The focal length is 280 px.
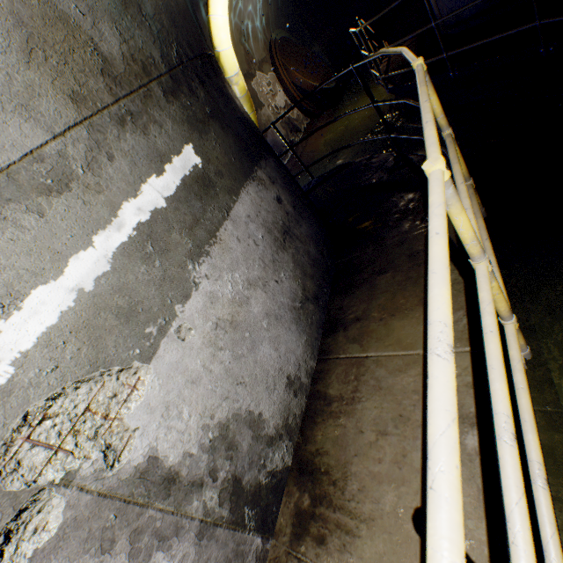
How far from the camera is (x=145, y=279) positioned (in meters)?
1.54

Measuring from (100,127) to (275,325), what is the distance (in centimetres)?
164

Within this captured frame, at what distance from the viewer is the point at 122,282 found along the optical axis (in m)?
1.45

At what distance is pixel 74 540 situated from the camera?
44.4 inches

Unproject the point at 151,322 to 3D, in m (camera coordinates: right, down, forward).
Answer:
(-0.70, 0.22, 1.52)

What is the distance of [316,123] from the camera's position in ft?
35.7

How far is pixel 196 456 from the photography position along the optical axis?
1550 millimetres

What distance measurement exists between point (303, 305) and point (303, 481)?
1.30m

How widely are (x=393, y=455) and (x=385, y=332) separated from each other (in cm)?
84

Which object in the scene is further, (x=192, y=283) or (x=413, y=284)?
(x=413, y=284)

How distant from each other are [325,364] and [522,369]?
1.36 meters

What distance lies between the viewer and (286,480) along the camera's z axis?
1951 mm

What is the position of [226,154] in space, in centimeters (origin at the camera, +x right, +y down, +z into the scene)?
(-45, -103, 228)

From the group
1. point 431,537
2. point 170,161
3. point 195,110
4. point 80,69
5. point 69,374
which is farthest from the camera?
point 195,110

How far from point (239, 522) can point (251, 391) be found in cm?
71

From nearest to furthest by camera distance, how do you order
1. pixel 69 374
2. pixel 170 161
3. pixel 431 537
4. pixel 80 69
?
pixel 431 537
pixel 69 374
pixel 80 69
pixel 170 161

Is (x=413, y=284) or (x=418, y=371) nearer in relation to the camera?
(x=418, y=371)

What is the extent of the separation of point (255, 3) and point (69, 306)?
431 inches

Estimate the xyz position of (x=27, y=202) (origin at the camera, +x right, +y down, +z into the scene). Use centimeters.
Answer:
(-108, -33, 120)

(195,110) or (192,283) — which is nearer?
(192,283)

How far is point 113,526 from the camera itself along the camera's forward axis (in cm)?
122

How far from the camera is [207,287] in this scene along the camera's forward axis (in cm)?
183

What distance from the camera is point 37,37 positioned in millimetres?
1259
